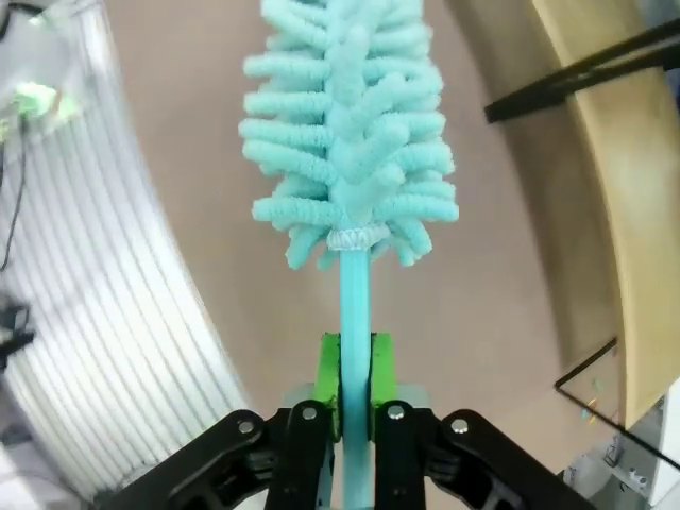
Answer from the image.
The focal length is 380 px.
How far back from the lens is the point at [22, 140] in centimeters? Estimated at 45.8 centimetres.
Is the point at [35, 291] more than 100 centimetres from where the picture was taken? Nope.
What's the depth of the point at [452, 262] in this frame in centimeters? 45.0 centimetres, roughly.
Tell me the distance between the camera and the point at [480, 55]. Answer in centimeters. Depth: 42.2 centimetres.
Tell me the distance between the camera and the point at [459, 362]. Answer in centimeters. The depth is 47.0 centimetres.
